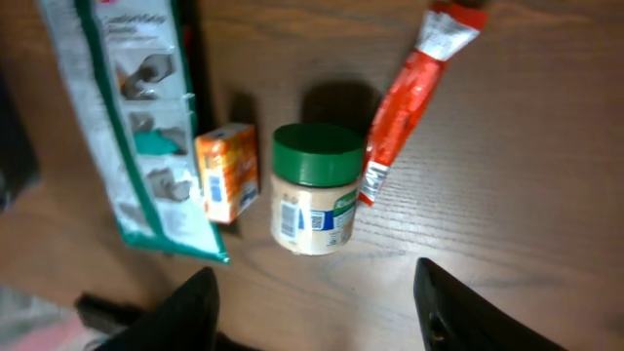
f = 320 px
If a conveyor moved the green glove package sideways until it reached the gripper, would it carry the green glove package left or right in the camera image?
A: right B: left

A

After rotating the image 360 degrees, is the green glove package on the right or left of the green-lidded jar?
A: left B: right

A

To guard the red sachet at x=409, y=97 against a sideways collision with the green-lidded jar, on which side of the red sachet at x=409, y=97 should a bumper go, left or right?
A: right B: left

B

